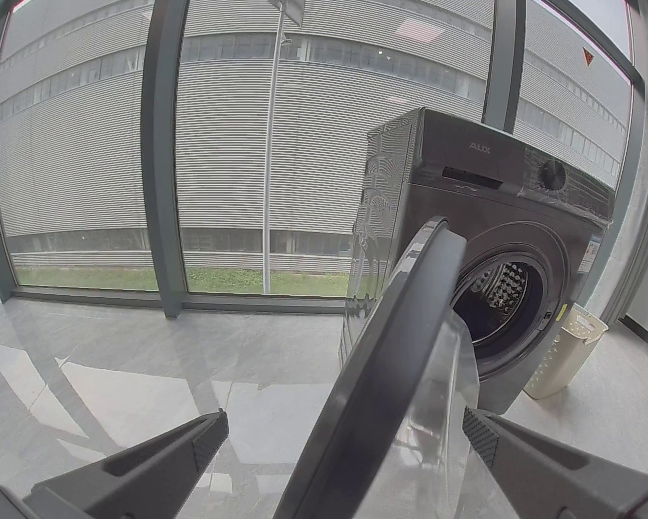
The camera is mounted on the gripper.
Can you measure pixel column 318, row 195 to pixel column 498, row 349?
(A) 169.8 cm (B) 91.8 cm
B

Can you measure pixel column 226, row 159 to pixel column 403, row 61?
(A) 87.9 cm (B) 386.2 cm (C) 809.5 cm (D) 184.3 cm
A

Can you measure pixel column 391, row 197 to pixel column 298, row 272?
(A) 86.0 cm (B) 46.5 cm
A

